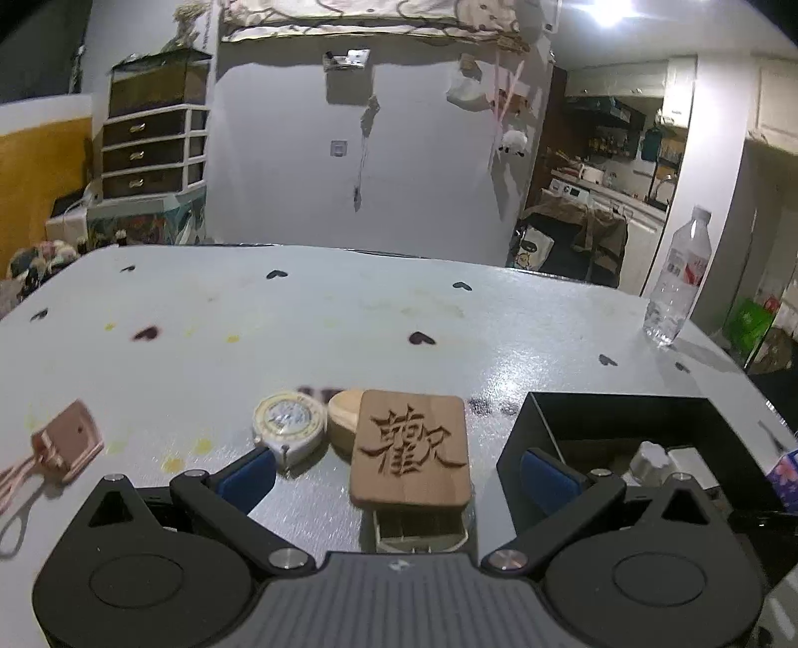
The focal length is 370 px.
- the wooden block near (x=411, y=444) physical width (centimeters): 6
- straight-line distance the wooden block near (x=411, y=444) to the round white tape measure near (x=287, y=421) (centimeters): 9
- farther object (the round white tape measure near (x=287, y=421) | the wooden block near (x=411, y=444)): round white tape measure
